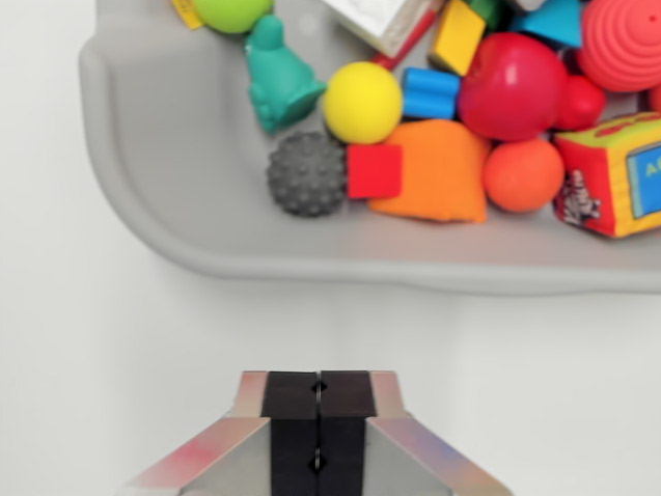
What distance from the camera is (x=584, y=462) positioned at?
55.4 centimetres

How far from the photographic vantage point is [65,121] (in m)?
0.445

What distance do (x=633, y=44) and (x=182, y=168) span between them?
0.328 metres

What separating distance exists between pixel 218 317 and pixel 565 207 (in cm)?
32.3

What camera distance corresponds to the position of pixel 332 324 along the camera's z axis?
50.2 centimetres

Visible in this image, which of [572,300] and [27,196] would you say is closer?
[27,196]

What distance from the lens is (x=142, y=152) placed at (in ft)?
1.172

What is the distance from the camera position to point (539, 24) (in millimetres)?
376

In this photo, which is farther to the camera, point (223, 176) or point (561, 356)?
point (561, 356)

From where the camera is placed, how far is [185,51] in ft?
1.264

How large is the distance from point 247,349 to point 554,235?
29.4 cm

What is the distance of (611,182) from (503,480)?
1.130 feet

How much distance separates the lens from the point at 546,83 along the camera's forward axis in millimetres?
377

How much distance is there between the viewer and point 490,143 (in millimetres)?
442

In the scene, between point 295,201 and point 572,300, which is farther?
point 572,300

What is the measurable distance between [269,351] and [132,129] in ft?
0.815

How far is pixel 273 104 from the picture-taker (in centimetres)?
39.4

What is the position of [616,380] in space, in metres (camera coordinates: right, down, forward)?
(0.288, 0.133, 0.527)

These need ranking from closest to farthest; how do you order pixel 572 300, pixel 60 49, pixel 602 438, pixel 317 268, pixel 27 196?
pixel 317 268 < pixel 60 49 < pixel 27 196 < pixel 572 300 < pixel 602 438

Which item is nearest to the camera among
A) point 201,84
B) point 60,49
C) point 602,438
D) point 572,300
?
point 201,84

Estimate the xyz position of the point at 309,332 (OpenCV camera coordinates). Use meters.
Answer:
(-0.020, 0.081, 0.504)

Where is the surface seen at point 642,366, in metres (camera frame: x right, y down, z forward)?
(0.312, 0.119, 0.523)

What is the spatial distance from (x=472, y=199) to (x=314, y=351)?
0.209 m
